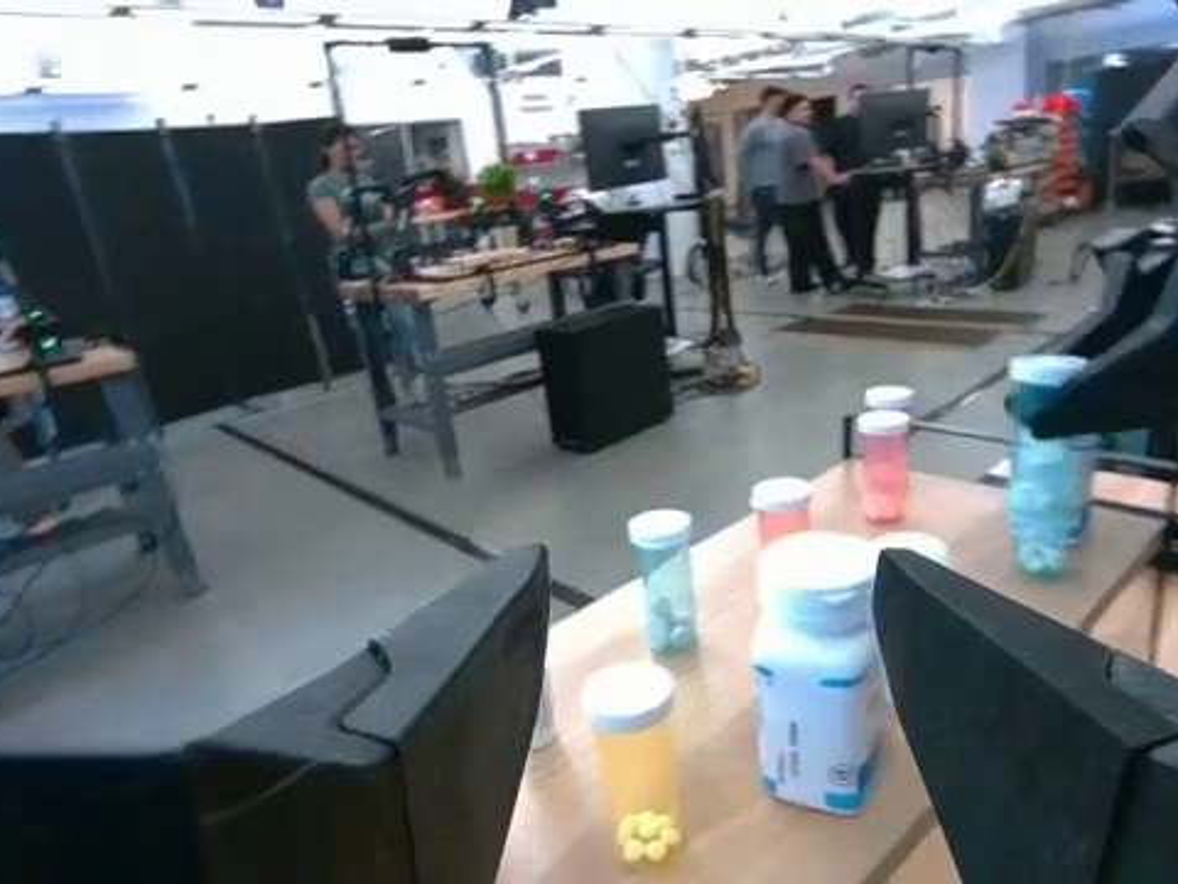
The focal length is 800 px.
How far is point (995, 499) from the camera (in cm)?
46.9
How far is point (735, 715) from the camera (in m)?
0.31
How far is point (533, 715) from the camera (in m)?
0.10
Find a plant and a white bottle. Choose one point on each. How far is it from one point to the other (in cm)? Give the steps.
Plant: pixel (499, 180), depth ≈ 379.5 cm
White bottle: pixel (816, 647), depth ≈ 24.3 cm
Difference across the image ≈ 156.0 cm
Depth difference = 379.5 − 24.3 = 355.2 cm
Straight-line distance = √(difference across the image² + depth difference²) = √(156.0² + 355.2²) = 387.9 cm
